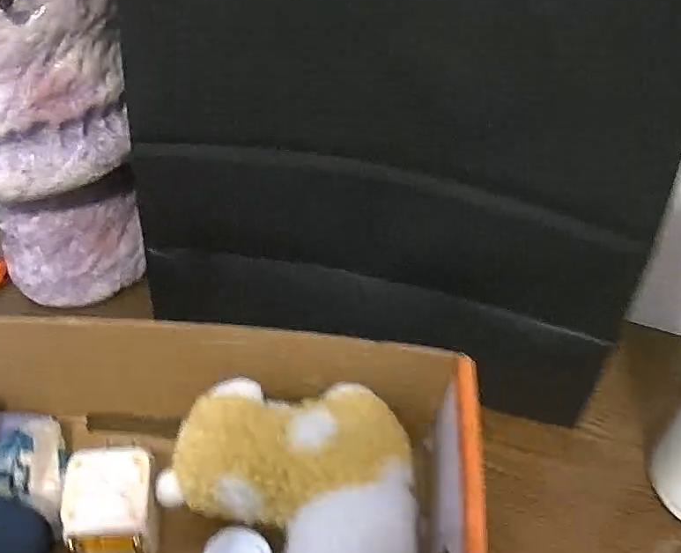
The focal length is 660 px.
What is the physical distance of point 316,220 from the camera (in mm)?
321

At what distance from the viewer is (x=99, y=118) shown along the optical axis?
33.3 centimetres

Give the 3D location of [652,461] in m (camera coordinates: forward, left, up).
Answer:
(0.320, -0.173, -0.091)

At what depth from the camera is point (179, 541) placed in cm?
27.1

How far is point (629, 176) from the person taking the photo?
0.254 metres

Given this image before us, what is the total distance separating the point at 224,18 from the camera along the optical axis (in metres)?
0.268

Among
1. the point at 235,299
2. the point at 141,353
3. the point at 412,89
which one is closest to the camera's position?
the point at 412,89

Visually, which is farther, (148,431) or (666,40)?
(148,431)

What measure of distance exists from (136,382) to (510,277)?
0.613 ft

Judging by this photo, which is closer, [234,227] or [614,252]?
[614,252]

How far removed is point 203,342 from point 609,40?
214 millimetres

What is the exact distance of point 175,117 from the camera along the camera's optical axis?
30.1 centimetres

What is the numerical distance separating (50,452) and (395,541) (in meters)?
0.174

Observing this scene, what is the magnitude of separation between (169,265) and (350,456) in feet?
0.529

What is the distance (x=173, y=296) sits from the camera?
0.366 metres

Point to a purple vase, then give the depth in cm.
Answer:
[36, 152], 32.1 cm

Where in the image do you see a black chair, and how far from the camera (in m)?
(408, 81), 0.268 m

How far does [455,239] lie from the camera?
0.305m

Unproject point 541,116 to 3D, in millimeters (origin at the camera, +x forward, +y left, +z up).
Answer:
(256, -82, 69)
